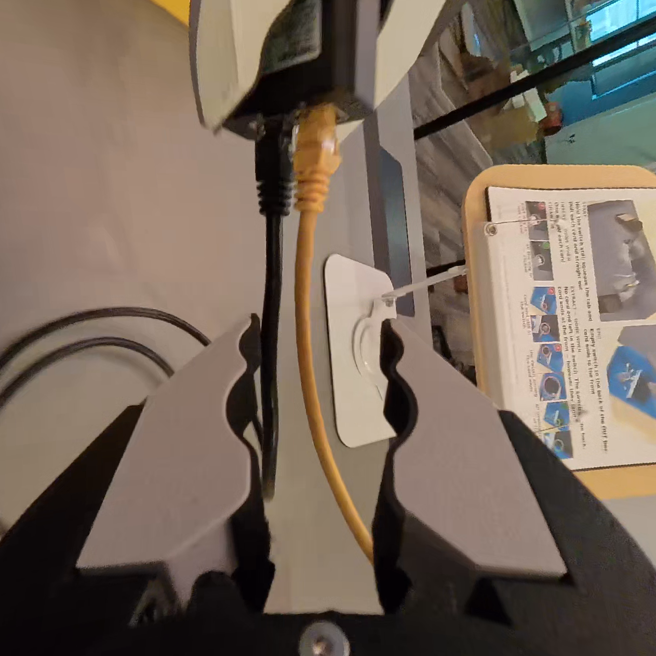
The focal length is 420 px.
Q: Nearer to camera: the wooden board at 479,299, or the table at 49,348?
A: The table
Q: What's nearer the camera in this picture, the switch at 340,25 or pixel 114,221?
A: The switch at 340,25
Q: What is the depth value of pixel 620,242?
A: Approx. 44.7 cm
Q: Which is the more faraway one, pixel 595,484 or pixel 221,606?
A: Pixel 595,484
Q: Tell me the distance from the camera to pixel 601,446.
A: Approx. 40.9 cm
Q: What's the distance from my viewpoint to pixel 145,476?
A: Approx. 7.3 cm
Q: What distance is there between the table at 49,348 and the switch at 340,25?
A: Approx. 22.9 cm
